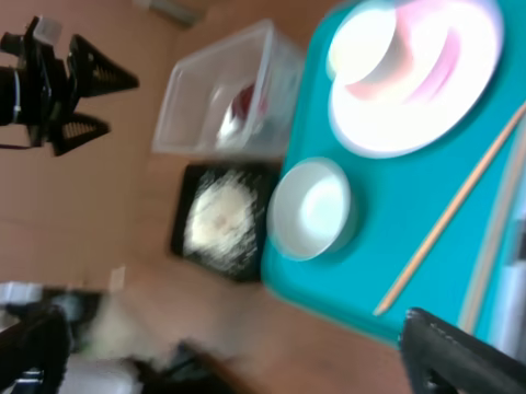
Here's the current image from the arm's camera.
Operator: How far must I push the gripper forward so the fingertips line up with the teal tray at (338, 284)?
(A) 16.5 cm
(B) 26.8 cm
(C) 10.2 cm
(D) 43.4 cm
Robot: (B)
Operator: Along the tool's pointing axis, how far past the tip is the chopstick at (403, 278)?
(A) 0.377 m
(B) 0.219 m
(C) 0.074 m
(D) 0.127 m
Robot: (B)
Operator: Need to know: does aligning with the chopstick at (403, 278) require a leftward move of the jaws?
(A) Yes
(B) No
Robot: (B)
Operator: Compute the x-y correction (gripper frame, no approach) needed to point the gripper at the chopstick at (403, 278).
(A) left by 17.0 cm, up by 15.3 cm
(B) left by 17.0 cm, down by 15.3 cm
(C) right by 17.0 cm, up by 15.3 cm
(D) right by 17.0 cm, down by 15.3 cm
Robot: (D)
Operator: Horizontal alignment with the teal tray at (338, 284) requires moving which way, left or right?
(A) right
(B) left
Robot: (A)
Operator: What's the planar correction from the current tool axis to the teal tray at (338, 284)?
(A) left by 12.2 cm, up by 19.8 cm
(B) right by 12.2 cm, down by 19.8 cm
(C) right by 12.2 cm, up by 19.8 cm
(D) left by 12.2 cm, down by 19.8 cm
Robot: (B)
